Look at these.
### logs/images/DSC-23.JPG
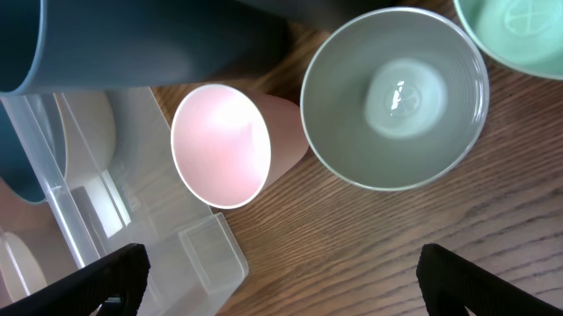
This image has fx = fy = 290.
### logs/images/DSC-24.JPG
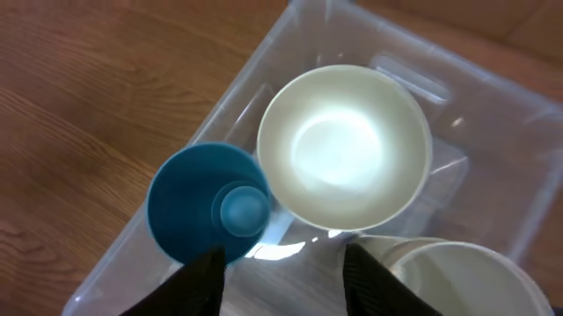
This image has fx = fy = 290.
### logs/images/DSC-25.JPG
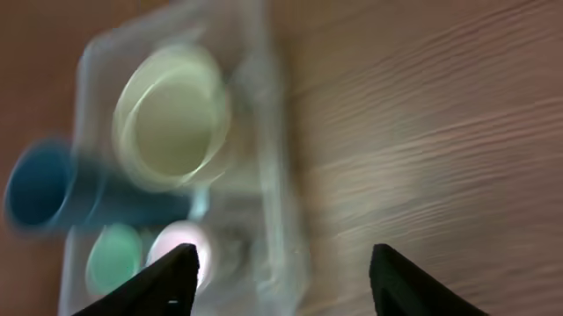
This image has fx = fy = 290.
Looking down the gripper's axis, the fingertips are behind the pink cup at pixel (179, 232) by 18.0 centimeters.
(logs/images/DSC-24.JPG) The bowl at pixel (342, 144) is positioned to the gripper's right.
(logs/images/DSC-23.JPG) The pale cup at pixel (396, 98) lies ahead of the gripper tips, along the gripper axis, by 12.0 centimeters.
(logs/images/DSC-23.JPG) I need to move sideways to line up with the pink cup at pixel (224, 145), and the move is 4.1 centimeters left.
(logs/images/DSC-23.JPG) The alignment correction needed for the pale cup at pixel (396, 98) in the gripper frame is 7.8 centimeters right and 2.8 centimeters up.
